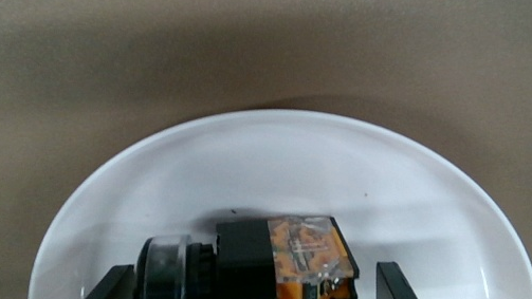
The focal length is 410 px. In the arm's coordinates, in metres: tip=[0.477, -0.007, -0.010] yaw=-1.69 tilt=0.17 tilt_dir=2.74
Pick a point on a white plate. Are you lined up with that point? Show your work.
White plate: at (280, 163)
Spot straight below the gripper: (255, 270)
Offset right in the image ≈ 0.011 m
Offset up in the image ≈ 0.050 m
Image right, in the arm's axes = (cos(yaw), sin(yaw)) = (cos(-1.69), sin(-1.69)) = (-0.119, -0.993)
Image up, in the arm's axes = (-sin(yaw), cos(yaw)) = (0.993, -0.119)
Move = offset right × image right + offset up × image up = 0.011 × (-0.119, -0.993) + 0.050 × (0.993, -0.119) = (0.048, -0.017) m
Goal = tip + move = (0.477, -0.007) + (0.048, -0.017) = (0.525, -0.024) m
Distance to move = √(0.048² + (-0.017)²) = 0.051 m
Lined up (within 0.02 m)? 0.051 ≥ 0.02, so no
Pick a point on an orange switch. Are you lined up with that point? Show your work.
Orange switch: at (250, 284)
Spot straight below the gripper: (255, 270)
Offset right in the image ≈ 0.003 m
Offset up in the image ≈ 0.025 m (measured parallel to the ground, though from here the point appears below the landing spot)
Image right, in the arm's axes = (cos(yaw), sin(yaw)) = (cos(-1.69), sin(-1.69)) = (-0.119, -0.993)
Image up, in the arm's axes = (-sin(yaw), cos(yaw)) = (0.993, -0.119)
Move = offset right × image right + offset up × image up = 0.003 × (-0.119, -0.993) + 0.025 × (0.993, -0.119) = (0.024, -0.006) m
Goal = tip + move = (0.477, -0.007) + (0.024, -0.006) = (0.501, -0.013) m
Distance to move = √(0.024² + (-0.006)²) = 0.025 m
Lined up (within 0.02 m)? 0.025 ≥ 0.02, so no
